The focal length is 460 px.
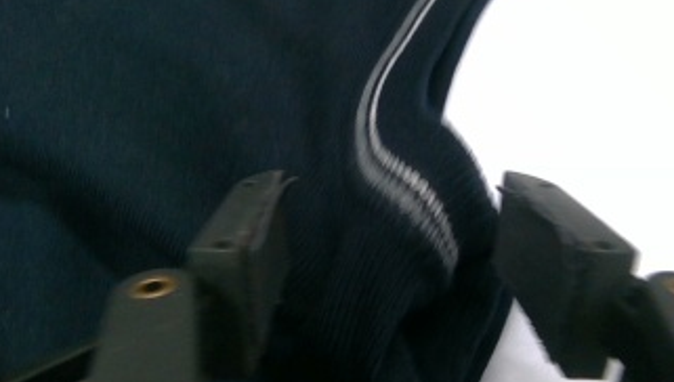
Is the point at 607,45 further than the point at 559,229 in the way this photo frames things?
Yes

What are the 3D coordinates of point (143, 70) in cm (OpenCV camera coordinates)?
(-8.2, -5.1, 19.8)

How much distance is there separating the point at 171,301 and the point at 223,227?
19 millimetres

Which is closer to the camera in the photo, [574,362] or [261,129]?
[574,362]

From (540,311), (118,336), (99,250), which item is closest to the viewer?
(118,336)

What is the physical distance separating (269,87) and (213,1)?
63 millimetres

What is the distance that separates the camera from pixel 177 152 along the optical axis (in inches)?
6.86

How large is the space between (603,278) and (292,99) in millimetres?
139

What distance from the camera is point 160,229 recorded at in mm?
155

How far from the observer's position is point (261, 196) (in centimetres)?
9.4

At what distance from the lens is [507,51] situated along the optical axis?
0.656 feet

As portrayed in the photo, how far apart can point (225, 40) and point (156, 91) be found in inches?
1.50

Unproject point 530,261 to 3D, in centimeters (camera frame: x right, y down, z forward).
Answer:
(3.8, 1.4, 8.7)

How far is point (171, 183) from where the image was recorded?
0.548ft

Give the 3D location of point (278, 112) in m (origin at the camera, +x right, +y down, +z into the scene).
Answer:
(-0.023, -0.031, 0.183)

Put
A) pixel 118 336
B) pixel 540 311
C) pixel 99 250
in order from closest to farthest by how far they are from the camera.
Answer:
pixel 118 336
pixel 540 311
pixel 99 250

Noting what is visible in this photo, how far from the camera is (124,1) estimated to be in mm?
223

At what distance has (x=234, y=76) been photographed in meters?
0.19

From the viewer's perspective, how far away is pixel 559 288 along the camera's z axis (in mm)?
77

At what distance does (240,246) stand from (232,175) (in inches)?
3.82

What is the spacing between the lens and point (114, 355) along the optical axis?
5.7 cm

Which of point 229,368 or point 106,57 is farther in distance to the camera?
point 106,57

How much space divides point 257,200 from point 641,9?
0.22m
